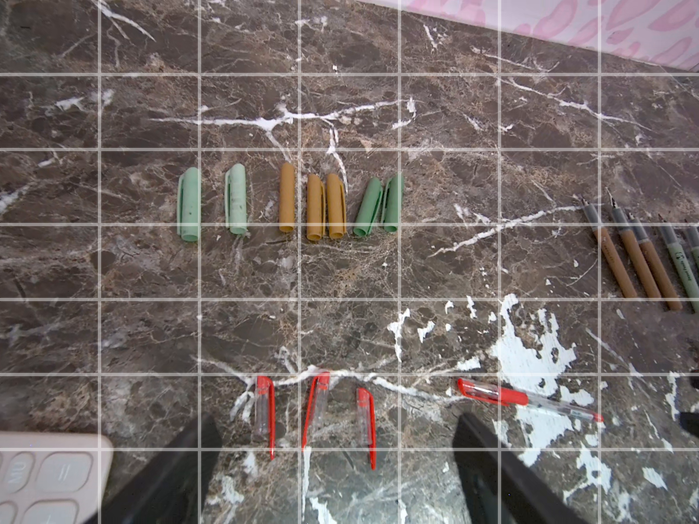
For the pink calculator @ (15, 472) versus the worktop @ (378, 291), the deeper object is the worktop.
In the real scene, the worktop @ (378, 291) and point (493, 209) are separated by 0.172 m, point to point.
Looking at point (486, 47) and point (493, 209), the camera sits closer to point (493, 209).
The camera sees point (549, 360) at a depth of 0.295 m.
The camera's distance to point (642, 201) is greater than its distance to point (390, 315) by 0.162 m.
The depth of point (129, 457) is 0.178 m.
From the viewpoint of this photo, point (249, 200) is 0.254 m away.
